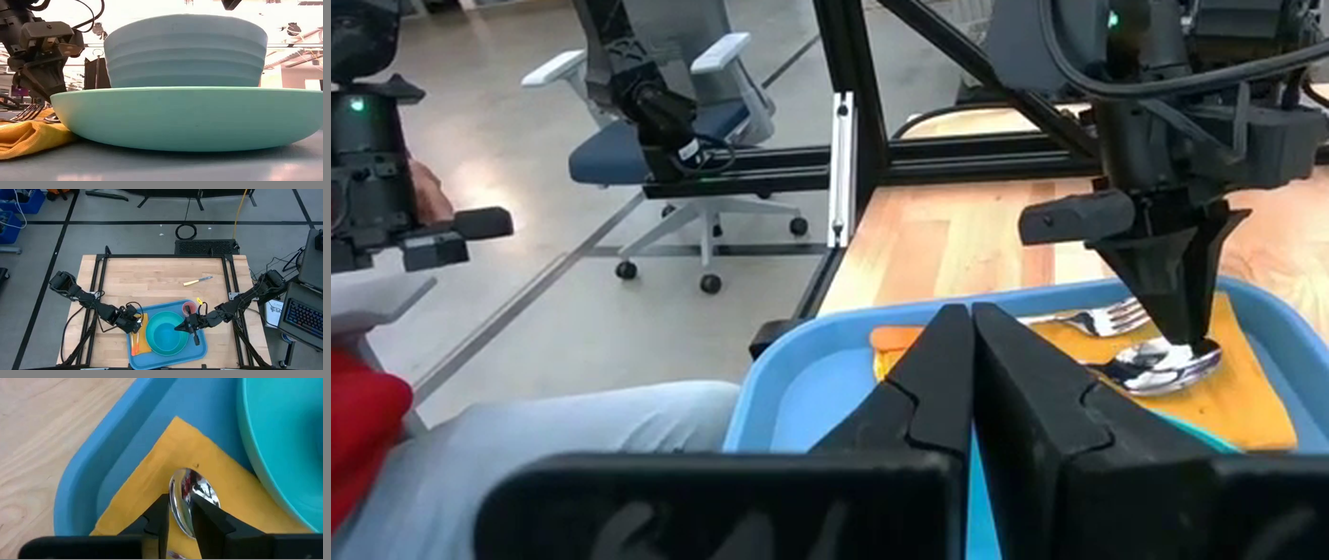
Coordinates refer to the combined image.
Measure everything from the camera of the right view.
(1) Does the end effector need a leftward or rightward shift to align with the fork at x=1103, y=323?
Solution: Right
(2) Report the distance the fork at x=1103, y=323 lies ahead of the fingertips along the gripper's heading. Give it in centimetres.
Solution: 26 cm
